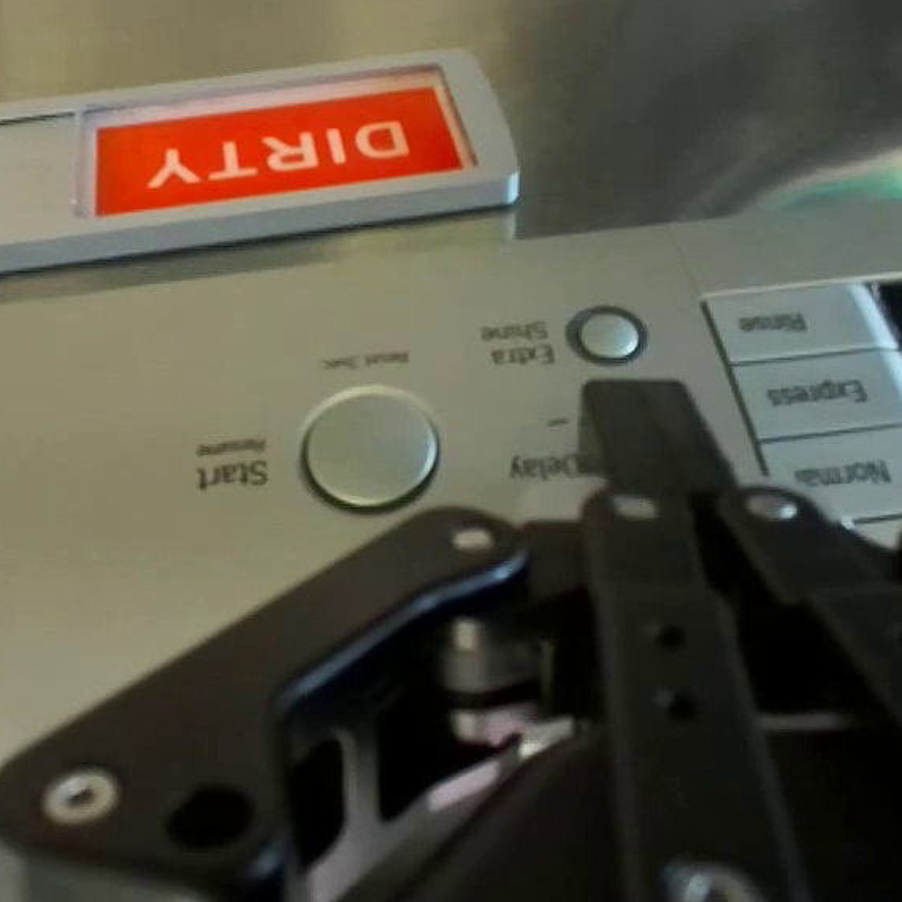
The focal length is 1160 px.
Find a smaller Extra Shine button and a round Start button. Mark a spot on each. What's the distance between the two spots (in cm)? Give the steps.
Smaller Extra Shine button: pixel (609, 335), depth ≈ 19.5 cm
Round Start button: pixel (371, 447), depth ≈ 18.2 cm
Difference in the image plane ≈ 4.3 cm
Depth difference = 19.5 - 18.2 = 1.3 cm
Distance = √(difference in the image plane² + depth difference²) = √(4.3² + 1.3²) = 4.5 cm
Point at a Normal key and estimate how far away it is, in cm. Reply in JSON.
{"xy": [863, 473], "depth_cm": 17.8}
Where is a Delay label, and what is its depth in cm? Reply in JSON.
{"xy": [542, 465], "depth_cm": 17.9}
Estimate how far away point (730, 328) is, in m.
0.195
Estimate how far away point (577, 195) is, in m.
0.249
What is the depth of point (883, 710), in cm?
9.0
